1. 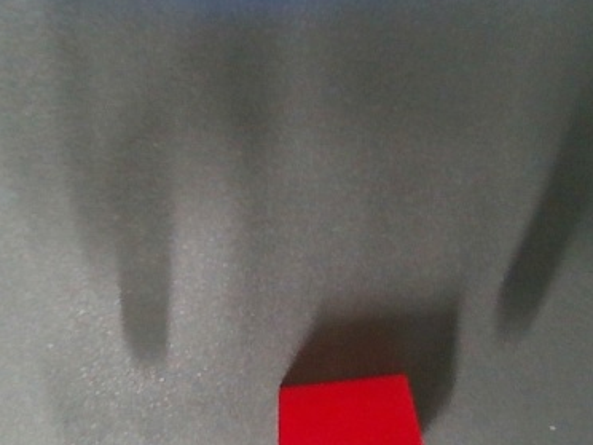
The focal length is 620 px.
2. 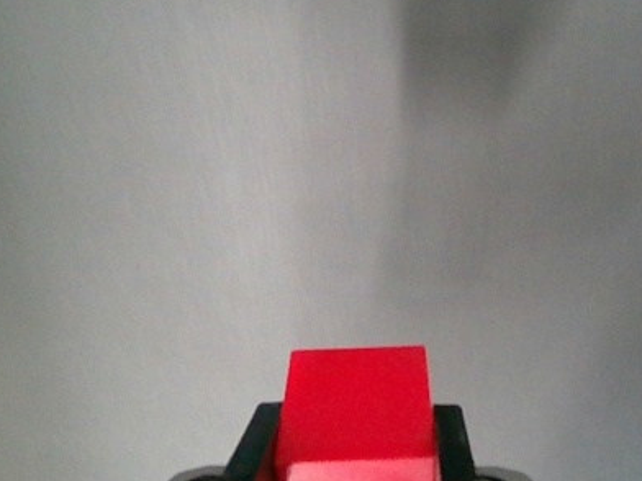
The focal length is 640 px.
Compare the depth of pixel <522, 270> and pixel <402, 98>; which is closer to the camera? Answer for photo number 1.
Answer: pixel <402, 98>
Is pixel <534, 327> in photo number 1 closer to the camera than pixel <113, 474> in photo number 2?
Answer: yes
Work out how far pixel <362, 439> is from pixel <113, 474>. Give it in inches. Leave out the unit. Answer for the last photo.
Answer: 10.5
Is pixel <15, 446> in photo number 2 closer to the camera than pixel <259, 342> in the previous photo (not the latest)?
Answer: no
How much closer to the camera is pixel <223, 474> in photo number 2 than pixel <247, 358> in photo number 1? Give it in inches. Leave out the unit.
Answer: 1.2
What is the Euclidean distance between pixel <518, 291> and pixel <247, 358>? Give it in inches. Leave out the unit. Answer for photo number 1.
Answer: 2.8
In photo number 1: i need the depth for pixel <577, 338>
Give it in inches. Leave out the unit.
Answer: 6.3
